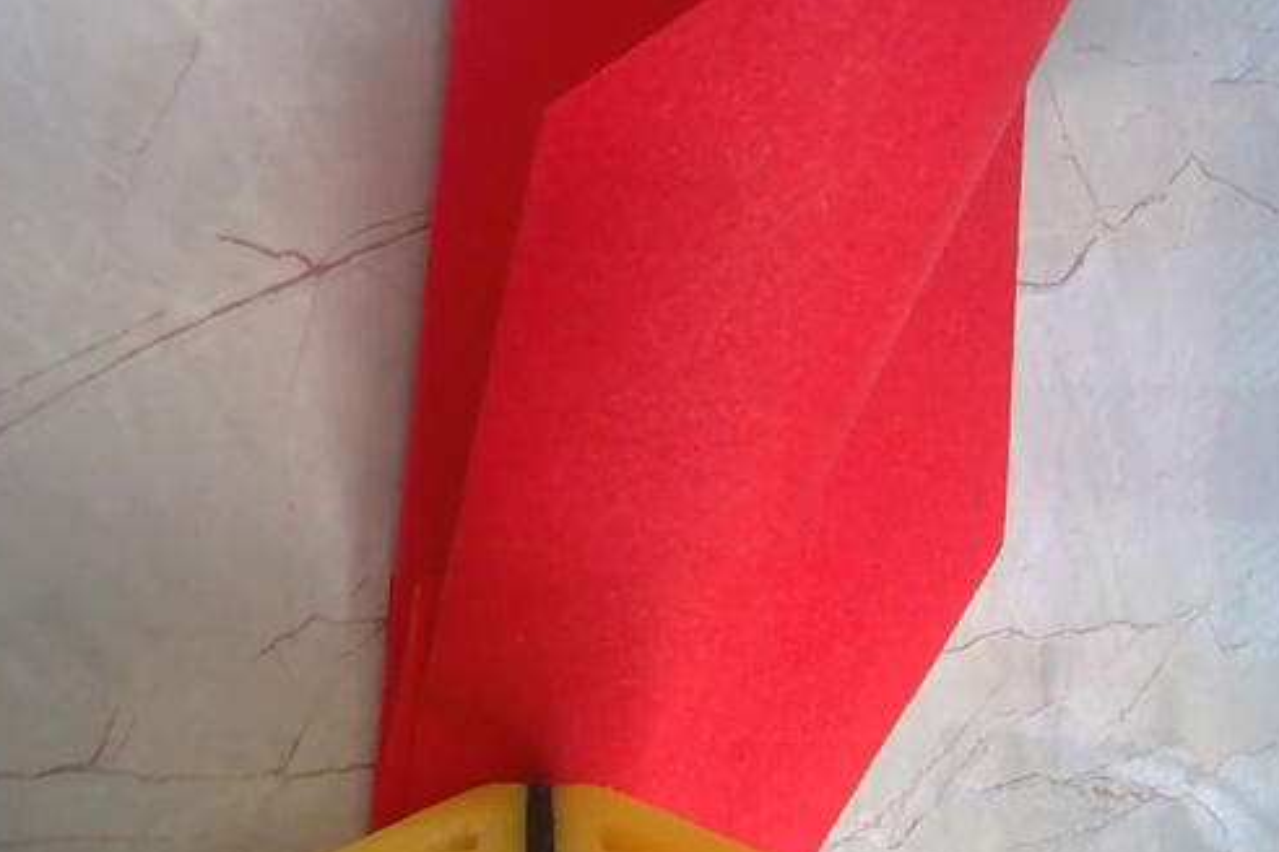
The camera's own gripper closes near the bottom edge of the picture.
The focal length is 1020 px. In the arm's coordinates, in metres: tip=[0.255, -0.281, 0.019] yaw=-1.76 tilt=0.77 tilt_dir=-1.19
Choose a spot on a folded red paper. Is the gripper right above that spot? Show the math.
Folded red paper: at (731, 351)
Spot straight below the gripper: (515, 829)
Gap right in the image ~ 0.015 m
Gap up in the image ~ 0.045 m
Image right, in the arm's axes = (cos(yaw), sin(yaw)) = (cos(-1.76), sin(-1.76)) = (-0.188, -0.982)
Image up, in the arm's axes = (-sin(yaw), cos(yaw)) = (0.982, -0.188)
Move = gap right * image right + gap up * image up = 0.015 * (-0.188, -0.982) + 0.045 * (0.982, -0.188) = (0.041, -0.023) m
Target = tip + move = (0.255, -0.281) + (0.041, -0.023) = (0.296, -0.304) m
Distance to move = sqrt(0.041**2 + (-0.023)**2) = 0.047 m
Lined up (within 0.02 m)? 0.047 >= 0.02, so no
